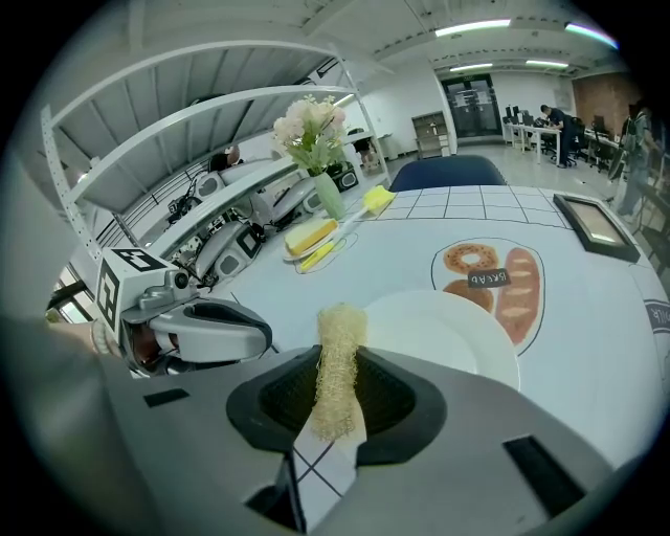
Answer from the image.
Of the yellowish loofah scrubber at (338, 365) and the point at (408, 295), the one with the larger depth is the point at (408, 295).
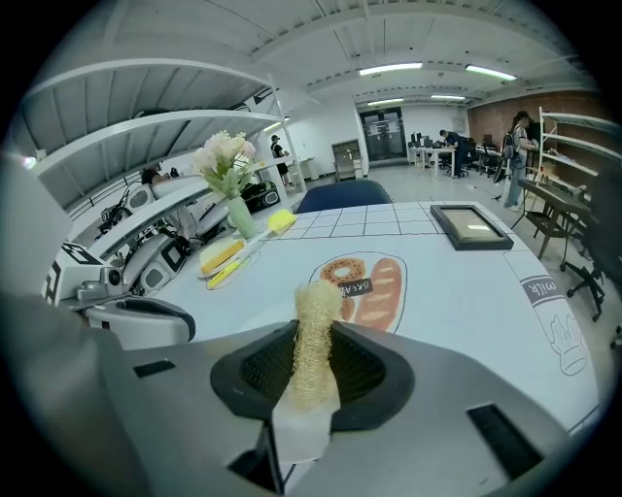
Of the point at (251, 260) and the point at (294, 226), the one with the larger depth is the point at (294, 226).
